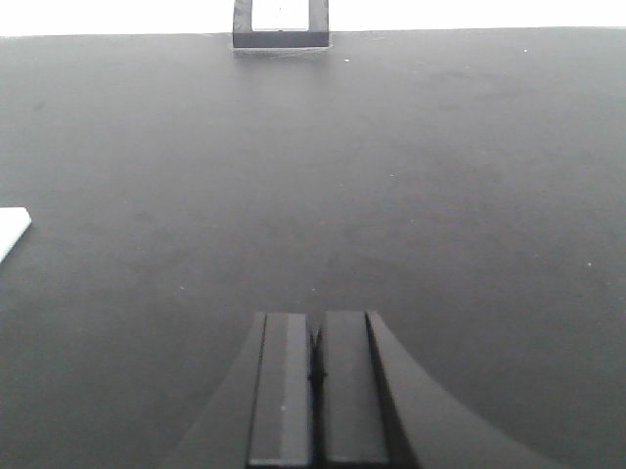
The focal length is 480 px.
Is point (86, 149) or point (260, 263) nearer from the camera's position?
point (260, 263)

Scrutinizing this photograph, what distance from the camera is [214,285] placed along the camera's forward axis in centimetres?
32.1

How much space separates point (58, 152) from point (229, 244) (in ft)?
0.78

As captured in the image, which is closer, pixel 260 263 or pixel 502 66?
pixel 260 263

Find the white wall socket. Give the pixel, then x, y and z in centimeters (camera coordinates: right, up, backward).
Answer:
(281, 15), at (-4.7, 30.9, -73.2)

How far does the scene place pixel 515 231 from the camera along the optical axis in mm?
361

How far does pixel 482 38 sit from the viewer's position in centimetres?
75.2

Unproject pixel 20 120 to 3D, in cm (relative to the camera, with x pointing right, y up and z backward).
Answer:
(-32.3, 10.9, -53.7)

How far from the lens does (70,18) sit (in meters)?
0.80

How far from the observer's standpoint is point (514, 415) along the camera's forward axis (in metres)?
0.24

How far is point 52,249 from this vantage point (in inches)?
13.98

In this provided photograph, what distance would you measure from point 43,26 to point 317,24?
45.8 cm

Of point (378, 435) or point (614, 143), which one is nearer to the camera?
point (378, 435)

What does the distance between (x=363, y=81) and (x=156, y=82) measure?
0.27m

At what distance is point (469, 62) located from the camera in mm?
670

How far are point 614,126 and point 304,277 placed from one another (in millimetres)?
385

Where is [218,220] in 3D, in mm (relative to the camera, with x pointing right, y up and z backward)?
(-74, -1, -382)

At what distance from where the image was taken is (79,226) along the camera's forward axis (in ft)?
1.24
